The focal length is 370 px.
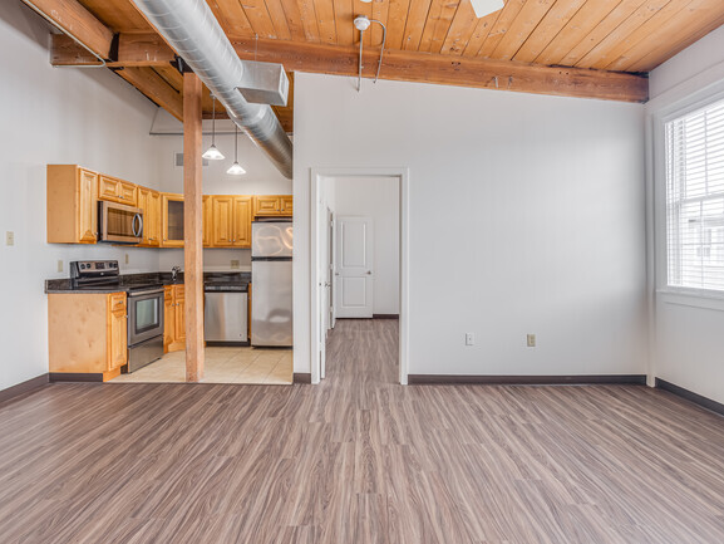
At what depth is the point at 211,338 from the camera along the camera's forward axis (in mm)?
5233

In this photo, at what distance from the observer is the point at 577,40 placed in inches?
124

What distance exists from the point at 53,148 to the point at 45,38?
105 cm

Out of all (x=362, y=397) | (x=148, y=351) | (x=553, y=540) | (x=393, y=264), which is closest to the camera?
(x=553, y=540)

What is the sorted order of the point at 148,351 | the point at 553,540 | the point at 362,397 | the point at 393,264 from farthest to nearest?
the point at 393,264, the point at 148,351, the point at 362,397, the point at 553,540

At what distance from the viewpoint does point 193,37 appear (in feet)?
6.93

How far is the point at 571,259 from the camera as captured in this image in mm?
3651

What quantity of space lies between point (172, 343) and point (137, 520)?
11.7 feet

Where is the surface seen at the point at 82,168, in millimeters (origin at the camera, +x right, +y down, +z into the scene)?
(-2768, -1018, 3746)

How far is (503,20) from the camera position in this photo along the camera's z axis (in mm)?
2924

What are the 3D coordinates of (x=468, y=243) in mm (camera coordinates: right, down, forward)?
(1046, -282, 3655)

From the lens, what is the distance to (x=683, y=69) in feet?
10.7

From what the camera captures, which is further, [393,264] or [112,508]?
[393,264]

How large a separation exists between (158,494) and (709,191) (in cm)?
444

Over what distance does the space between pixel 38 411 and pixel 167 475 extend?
1.70 metres

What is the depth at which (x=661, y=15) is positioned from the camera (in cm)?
278

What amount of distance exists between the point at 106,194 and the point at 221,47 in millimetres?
2640

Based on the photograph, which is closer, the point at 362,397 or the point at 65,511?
the point at 65,511

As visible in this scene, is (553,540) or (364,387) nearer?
(553,540)

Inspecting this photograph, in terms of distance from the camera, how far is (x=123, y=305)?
3.88 meters

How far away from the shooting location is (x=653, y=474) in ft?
6.89

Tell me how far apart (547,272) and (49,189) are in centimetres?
492

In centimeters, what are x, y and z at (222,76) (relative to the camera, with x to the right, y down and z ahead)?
(-94, -132, 255)
